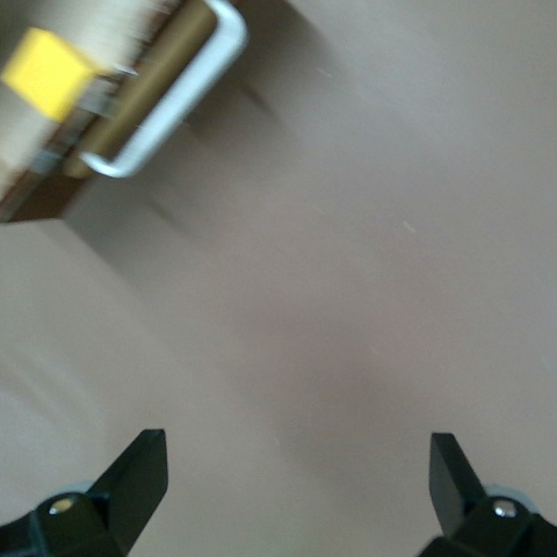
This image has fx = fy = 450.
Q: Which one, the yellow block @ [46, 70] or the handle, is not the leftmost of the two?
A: the handle
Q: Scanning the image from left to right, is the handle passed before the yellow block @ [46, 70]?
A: no
